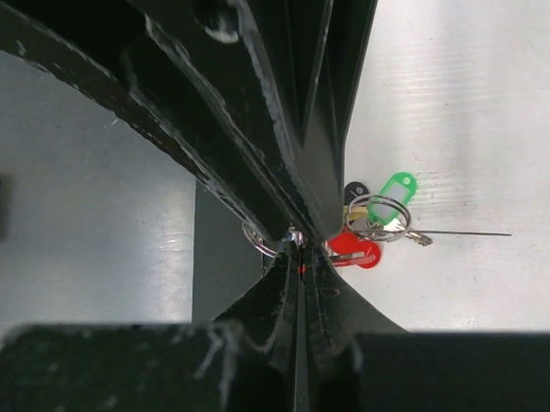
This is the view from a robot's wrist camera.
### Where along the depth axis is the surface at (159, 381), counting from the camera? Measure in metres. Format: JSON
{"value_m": 0.031}

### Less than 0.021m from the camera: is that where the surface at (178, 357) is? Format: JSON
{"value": false}

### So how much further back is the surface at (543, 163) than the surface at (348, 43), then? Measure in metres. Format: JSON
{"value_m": 0.181}

